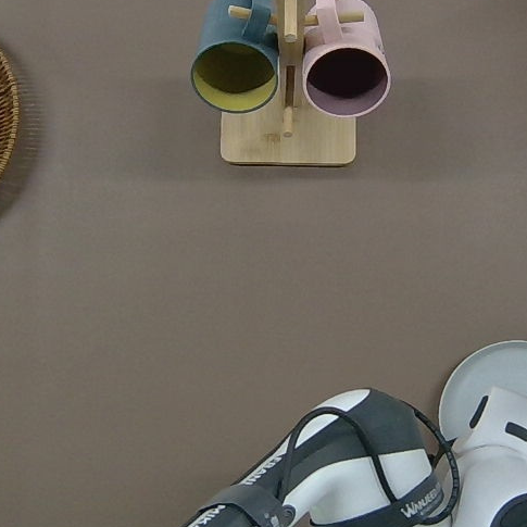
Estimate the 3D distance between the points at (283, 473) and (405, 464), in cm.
9.2
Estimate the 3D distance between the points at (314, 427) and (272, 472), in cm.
5.2
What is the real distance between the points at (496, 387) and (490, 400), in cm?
1.3
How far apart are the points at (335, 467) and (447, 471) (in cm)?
14.4
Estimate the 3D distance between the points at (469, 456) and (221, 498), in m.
0.211
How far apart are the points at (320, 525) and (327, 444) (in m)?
0.070
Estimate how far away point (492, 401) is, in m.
0.641
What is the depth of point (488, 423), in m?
0.632
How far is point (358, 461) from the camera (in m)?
0.515
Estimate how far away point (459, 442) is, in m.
0.639
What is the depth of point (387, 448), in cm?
52.3
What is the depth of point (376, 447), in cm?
52.0
